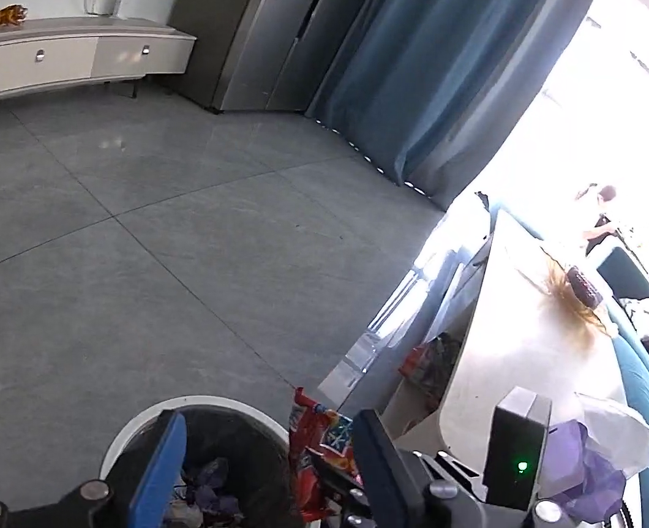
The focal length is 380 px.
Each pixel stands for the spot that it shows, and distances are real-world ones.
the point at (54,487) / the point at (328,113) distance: 99 inches
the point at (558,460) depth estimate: 13 inches
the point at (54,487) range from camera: 16 inches
